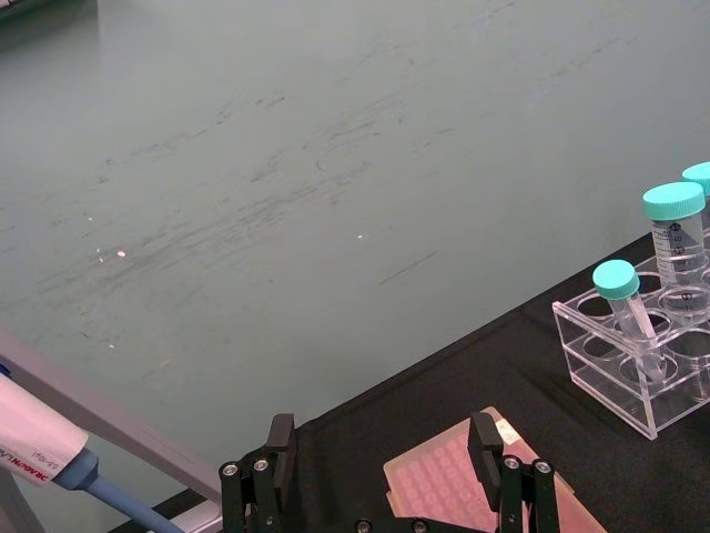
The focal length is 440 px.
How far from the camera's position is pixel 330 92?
2.044 ft

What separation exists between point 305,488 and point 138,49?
54.8 cm

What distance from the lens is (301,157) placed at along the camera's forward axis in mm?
633

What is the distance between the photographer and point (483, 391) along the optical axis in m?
0.418

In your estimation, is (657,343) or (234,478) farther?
(657,343)

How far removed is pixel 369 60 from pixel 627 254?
1.390 feet

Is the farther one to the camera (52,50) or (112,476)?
(112,476)

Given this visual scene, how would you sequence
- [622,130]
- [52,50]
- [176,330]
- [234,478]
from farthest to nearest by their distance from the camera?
[622,130], [176,330], [52,50], [234,478]

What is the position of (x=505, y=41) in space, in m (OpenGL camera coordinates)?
(0.231, 0.340, -0.675)

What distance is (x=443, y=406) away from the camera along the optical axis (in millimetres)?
419

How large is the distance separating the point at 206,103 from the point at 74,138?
0.170 m

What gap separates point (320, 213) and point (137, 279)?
274 mm

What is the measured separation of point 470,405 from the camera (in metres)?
0.409

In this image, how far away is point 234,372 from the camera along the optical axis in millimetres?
677

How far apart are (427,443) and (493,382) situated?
8.9cm

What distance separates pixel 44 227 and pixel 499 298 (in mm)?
713

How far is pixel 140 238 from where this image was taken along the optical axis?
1.959ft

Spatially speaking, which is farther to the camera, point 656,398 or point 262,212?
point 262,212

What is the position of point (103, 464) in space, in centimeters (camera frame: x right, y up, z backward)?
(-37.8, -30.5, -64.5)

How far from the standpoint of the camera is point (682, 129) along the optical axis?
812mm

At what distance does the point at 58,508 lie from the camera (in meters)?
0.647

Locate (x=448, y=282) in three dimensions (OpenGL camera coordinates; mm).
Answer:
(158, -39, -754)

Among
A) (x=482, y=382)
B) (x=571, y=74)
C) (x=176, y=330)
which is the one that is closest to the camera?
(x=482, y=382)
